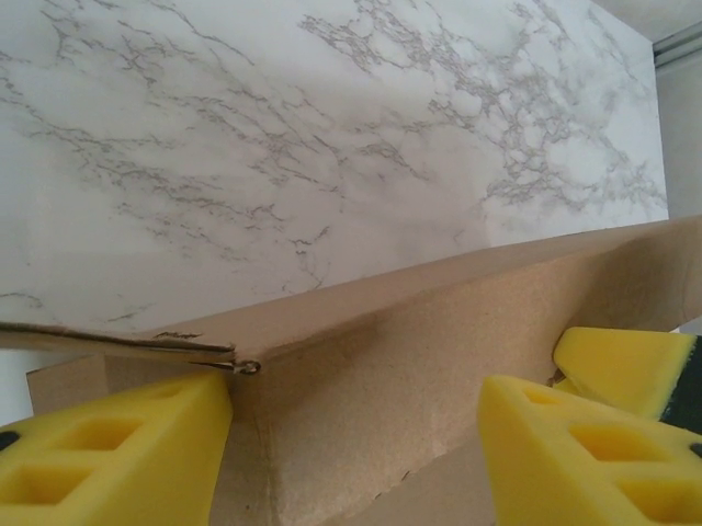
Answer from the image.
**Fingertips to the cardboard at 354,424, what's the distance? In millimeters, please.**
That's about 14 mm.

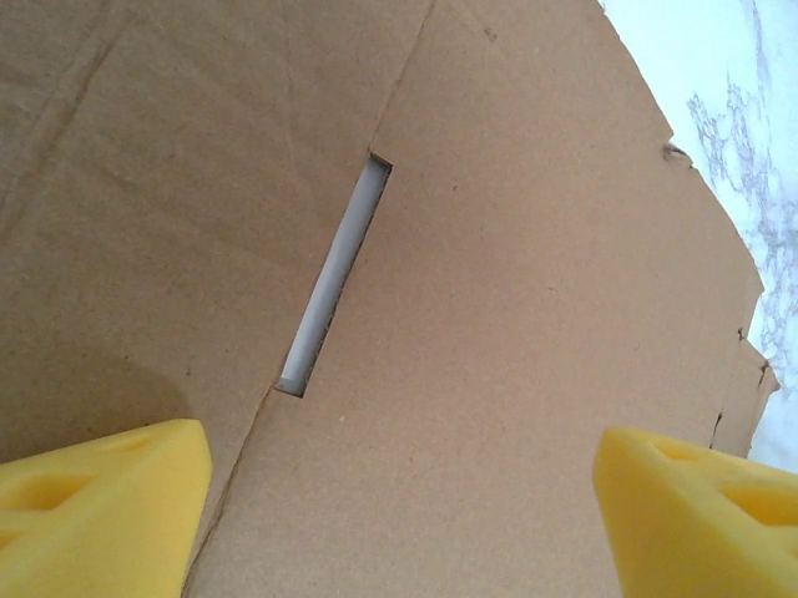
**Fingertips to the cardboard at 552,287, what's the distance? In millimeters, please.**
That's about 99 mm.

